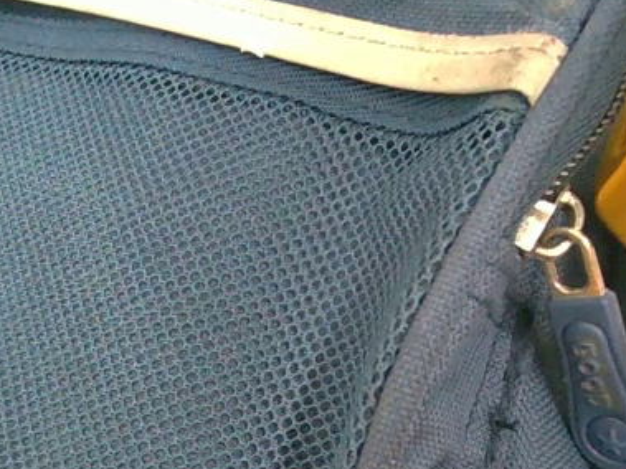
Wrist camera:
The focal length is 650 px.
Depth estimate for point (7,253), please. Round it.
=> 13 cm, roughly.
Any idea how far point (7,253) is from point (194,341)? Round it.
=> approx 4 cm
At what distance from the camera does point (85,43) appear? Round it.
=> Somewhere near 14 cm.
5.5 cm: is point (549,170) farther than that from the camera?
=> Yes.
